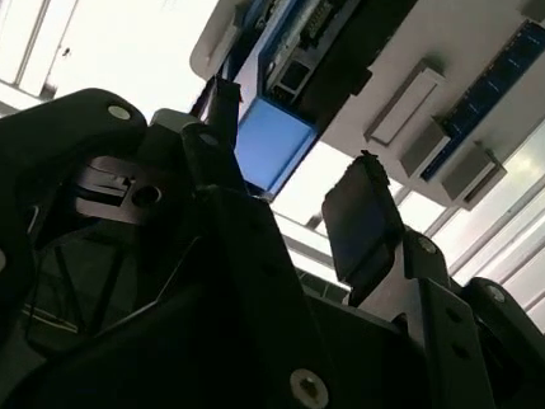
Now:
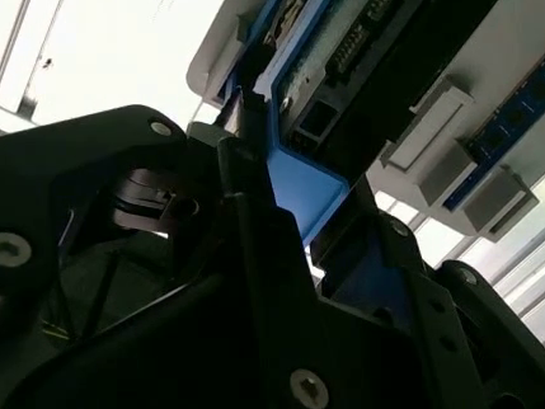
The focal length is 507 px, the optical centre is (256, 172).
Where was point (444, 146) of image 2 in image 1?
[421, 123]
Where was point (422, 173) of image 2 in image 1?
[402, 148]
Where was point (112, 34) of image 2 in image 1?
[124, 25]
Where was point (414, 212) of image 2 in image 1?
[399, 186]
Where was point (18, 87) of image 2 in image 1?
[40, 73]
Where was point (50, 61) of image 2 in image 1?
[68, 50]
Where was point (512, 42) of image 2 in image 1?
[480, 27]
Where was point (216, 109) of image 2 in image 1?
hidden
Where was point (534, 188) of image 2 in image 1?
[507, 162]
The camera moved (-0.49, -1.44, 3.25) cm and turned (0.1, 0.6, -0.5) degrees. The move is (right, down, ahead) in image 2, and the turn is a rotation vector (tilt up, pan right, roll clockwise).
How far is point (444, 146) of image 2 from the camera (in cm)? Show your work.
Match in image 1: (421, 123)
Lens distortion: small
With the camera's turn undone = (421, 123) rotated by (-0.1, -0.6, 0.5) degrees = (416, 125)
Parallax in x = 416 - 444 = -28 px
Pixels from centre = 416 - 256 = 160 px
Depth = (focal length * move right - pixels from centre * move ahead) / parallax = (507 * (-0.49) - 160 * 3.25) / (-28) = (-248.43 - 520) / (-28) = -768.43 / (-28) = 27.4 cm
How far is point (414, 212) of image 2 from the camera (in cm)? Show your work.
Match in image 1: (399, 186)
Lens distortion: small
With the camera's turn undone = (399, 186) rotated by (-0.1, -0.6, 0.5) degrees = (393, 188)
Parallax in y = 188 - 212 = -24 px
Pixels from centre = 188 - 172 = 16 px
Depth = (focal length * move down - pixels from centre * move ahead) / parallax = (507 * (-1.44) - 16 * 3.25) / (-24) = (-730.08 - 52) / (-24) = -782.08 / (-24) = 32.6 cm
